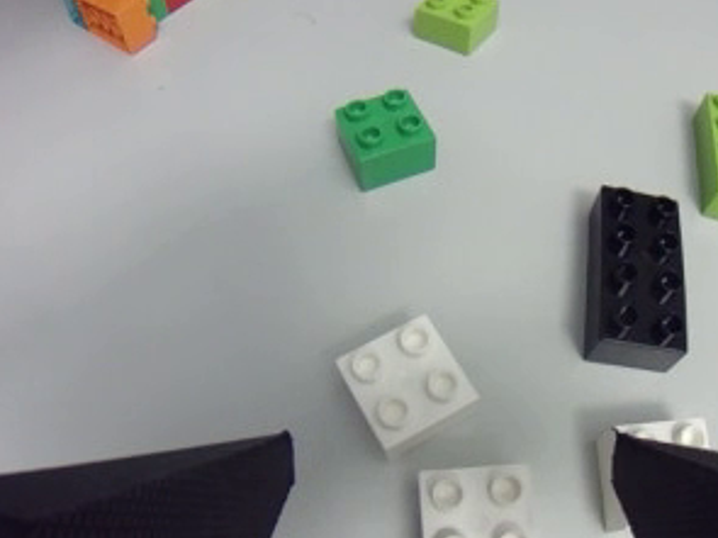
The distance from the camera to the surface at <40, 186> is 244 millimetres.
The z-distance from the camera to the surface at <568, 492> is 153 millimetres.
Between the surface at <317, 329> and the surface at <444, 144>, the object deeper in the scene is the surface at <444, 144>.
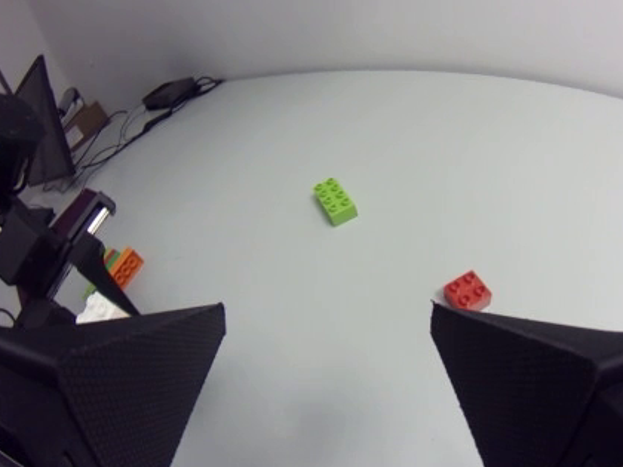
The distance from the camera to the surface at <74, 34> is 1242 millimetres.
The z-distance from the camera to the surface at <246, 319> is 344 millimetres.
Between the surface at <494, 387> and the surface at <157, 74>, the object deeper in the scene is the surface at <157, 74>.
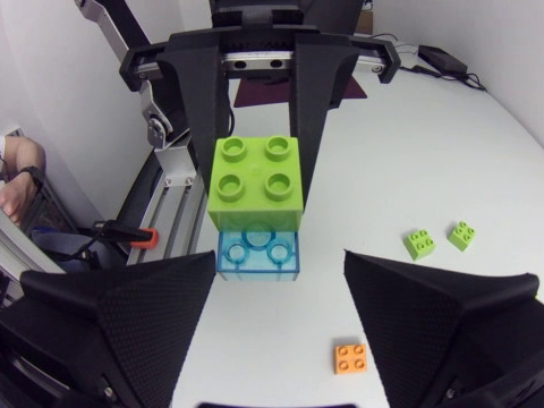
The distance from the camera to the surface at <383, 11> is 1217 millimetres.
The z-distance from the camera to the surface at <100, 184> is 1202 millimetres.
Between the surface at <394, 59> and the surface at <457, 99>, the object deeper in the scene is the surface at <457, 99>.
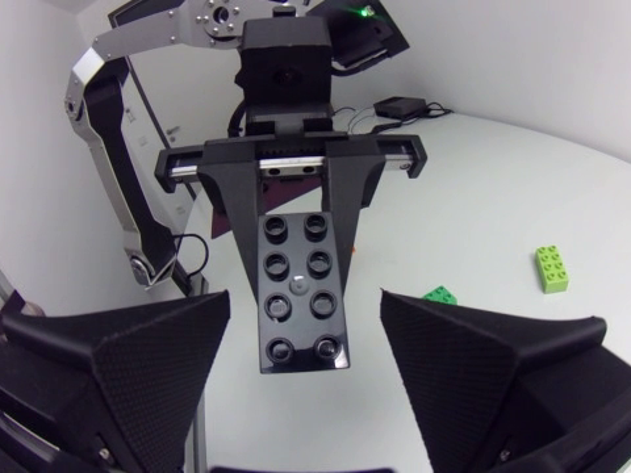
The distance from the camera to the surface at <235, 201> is 139 millimetres.
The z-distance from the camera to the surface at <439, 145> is 716 millimetres.
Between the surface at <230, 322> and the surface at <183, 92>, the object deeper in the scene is the surface at <183, 92>.
